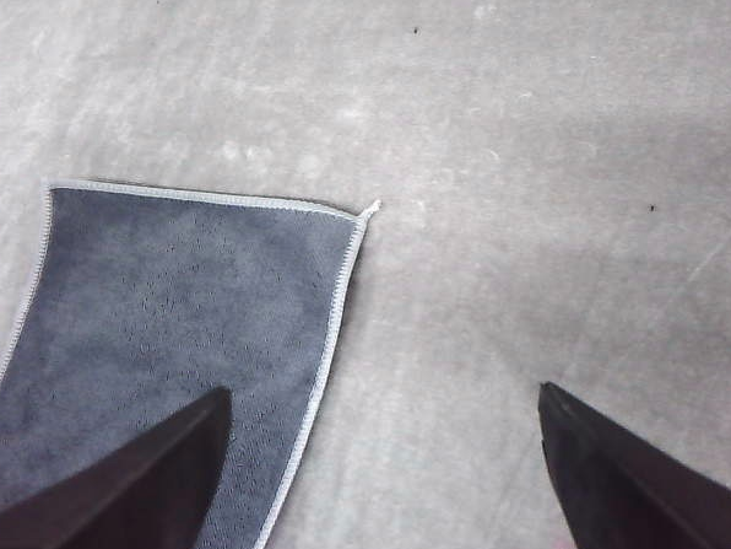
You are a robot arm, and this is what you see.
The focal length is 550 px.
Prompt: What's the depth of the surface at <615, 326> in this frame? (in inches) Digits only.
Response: 9.0

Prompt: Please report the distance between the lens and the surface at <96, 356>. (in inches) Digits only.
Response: 13.8

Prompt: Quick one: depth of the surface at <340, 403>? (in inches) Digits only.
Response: 10.7

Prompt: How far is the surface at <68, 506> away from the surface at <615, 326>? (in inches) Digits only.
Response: 8.2

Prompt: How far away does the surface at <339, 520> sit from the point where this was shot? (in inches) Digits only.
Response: 10.0

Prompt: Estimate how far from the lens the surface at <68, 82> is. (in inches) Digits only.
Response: 18.4

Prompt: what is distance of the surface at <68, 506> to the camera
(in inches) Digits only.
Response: 3.1

